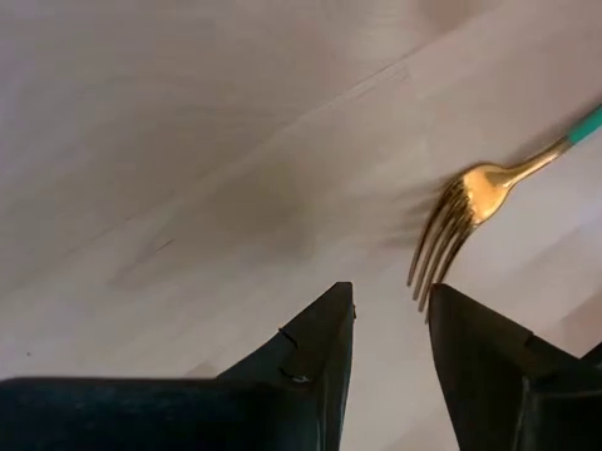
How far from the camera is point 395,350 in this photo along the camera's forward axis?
0.490 ft

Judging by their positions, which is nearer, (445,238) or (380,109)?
(380,109)

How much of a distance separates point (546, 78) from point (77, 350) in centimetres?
15.3

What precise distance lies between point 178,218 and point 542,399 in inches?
3.27

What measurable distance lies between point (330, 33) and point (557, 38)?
2.89 inches

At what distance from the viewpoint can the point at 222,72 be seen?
0.294ft

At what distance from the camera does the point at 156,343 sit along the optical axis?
11.4 cm

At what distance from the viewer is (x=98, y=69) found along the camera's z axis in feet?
0.271

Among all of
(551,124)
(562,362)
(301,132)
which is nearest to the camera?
(562,362)

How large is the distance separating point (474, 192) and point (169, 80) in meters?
0.094

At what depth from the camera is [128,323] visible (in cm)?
10.8

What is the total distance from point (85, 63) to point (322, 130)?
0.170 ft

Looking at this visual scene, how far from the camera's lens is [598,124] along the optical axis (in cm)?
13.2

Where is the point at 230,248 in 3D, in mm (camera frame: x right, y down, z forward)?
(-18, 6, 108)

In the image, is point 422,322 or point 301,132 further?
point 422,322

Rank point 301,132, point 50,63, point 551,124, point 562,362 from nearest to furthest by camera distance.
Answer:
point 562,362, point 50,63, point 301,132, point 551,124

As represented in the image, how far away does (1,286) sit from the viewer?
3.72 inches

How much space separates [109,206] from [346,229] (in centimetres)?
6.1

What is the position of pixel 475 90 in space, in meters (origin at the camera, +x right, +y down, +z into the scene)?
(0.050, -0.039, 0.112)

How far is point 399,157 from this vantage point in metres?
0.114

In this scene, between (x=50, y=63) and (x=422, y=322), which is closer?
(x=50, y=63)

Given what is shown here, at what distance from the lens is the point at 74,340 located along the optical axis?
10.5 cm

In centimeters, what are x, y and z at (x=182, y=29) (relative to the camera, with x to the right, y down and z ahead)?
(-2.4, -3.9, 8.4)
